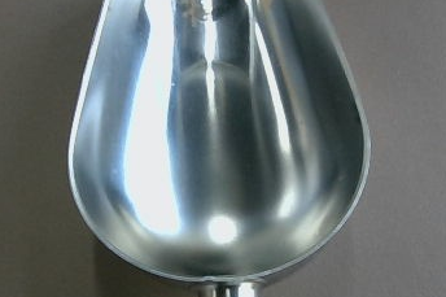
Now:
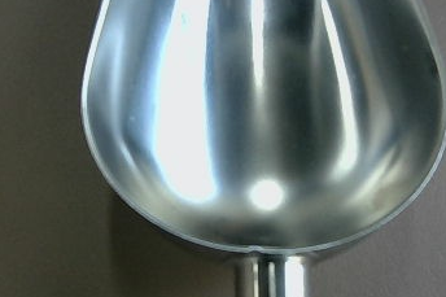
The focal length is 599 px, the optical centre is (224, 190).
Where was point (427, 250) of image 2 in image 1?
[384, 274]
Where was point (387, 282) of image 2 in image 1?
out of view
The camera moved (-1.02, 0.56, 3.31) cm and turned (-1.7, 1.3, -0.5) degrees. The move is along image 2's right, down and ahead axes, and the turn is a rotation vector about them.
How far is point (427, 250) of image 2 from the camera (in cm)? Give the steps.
In image 1: (384, 274)
Lens distortion: small
Without the rotation = (384, 274) rotated by (1.7, -1.3, 0.5) degrees = (368, 257)
Disparity in x = 368 - 427 = -59 px
Pixels from centre = 368 - 224 = 144 px
Depth = (focal length × move right - pixels from centre × move ahead) / disparity = (599 × (-1.02) - 144 × 3.31) / (-59) = (-610.98 - 476.64) / (-59) = -1087.62 / (-59) = 18.4 cm
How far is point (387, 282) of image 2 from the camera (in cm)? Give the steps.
In image 1: out of view, so can't triangulate
Depth ≈ 18.8 cm
